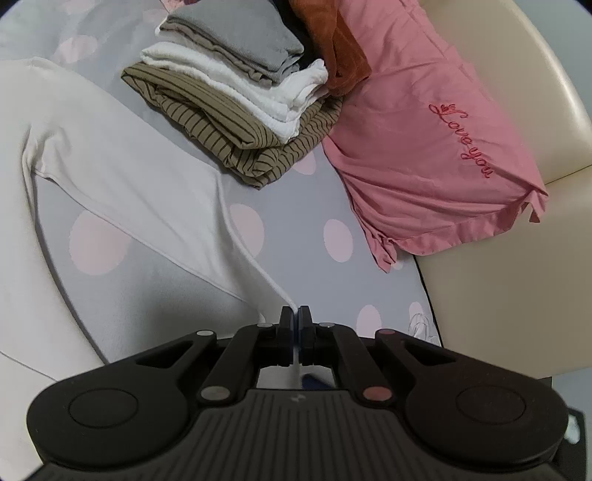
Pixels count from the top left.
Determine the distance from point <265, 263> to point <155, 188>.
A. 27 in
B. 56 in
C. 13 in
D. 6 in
D. 6 in
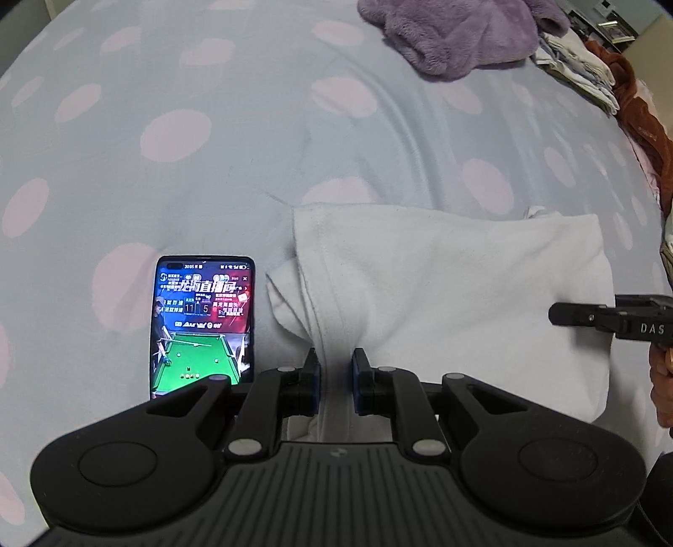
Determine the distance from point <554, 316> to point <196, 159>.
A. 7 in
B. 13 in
B. 13 in
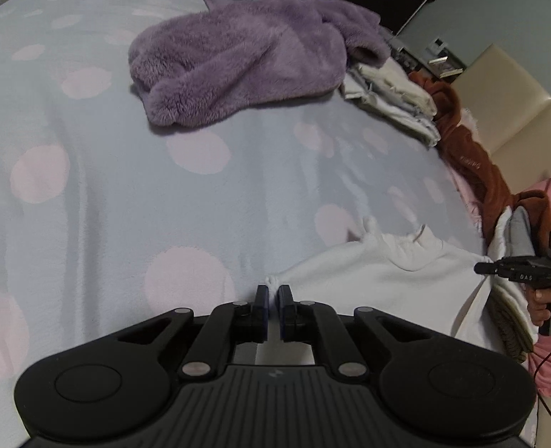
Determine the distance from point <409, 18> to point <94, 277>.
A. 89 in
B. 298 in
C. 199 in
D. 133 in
A. 89 in
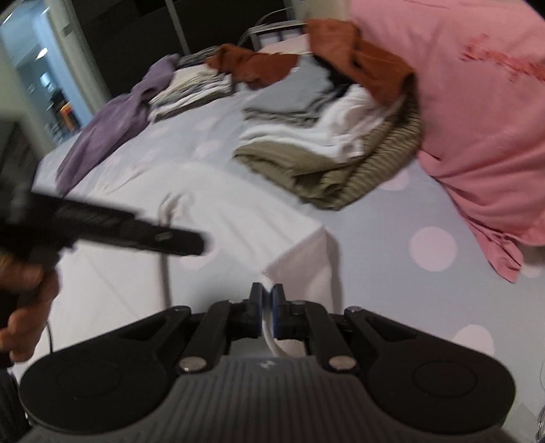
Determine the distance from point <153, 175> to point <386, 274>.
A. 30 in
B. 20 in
B. 20 in
